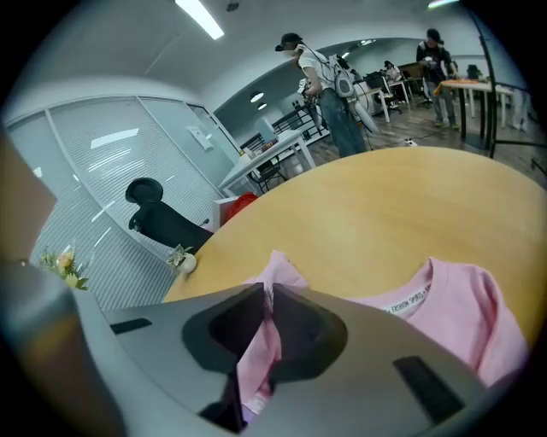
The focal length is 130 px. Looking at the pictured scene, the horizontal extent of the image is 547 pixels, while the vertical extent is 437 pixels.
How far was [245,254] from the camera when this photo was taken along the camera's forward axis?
10.17 inches

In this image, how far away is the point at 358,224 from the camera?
0.513 feet

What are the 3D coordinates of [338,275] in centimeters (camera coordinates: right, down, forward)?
(7.7, 6.2, 13.0)

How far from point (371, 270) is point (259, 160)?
122.5cm

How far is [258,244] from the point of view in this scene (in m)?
0.26

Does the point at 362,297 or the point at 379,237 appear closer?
the point at 362,297

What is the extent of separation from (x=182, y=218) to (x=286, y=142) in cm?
103.5

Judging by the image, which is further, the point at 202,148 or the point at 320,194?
the point at 202,148

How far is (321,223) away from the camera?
19.8 cm

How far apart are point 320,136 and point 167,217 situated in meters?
3.81

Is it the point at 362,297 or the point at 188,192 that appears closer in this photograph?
the point at 362,297

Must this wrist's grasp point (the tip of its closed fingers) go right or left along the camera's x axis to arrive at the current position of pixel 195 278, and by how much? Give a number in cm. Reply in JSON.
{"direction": "left", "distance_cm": 20.3}

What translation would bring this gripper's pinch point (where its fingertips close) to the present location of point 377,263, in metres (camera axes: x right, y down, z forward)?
(0.121, -0.007, 0.005)

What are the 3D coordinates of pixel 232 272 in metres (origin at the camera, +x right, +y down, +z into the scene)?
(-0.077, 0.105, 0.243)

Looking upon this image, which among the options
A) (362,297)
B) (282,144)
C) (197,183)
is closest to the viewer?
(362,297)

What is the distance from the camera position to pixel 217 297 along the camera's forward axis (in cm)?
7.6

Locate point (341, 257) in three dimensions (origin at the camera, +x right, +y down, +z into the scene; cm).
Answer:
(8.6, 4.5, 14.2)

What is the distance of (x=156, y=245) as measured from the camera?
0.71 m

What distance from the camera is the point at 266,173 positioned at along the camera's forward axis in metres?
1.97

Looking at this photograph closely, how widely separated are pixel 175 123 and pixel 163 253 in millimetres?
1756

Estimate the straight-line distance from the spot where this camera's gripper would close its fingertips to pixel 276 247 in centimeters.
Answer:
11.6

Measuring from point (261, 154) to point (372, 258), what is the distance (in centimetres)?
127.7

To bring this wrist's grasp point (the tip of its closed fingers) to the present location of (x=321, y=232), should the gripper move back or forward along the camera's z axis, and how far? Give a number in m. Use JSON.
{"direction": "forward", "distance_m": 0.080}

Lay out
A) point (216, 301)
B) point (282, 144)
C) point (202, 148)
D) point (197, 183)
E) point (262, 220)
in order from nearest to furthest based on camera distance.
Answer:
point (216, 301)
point (262, 220)
point (282, 144)
point (197, 183)
point (202, 148)

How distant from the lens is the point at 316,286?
0.447ft

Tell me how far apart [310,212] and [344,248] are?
10.1 centimetres

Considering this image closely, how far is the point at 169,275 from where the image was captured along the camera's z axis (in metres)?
0.71
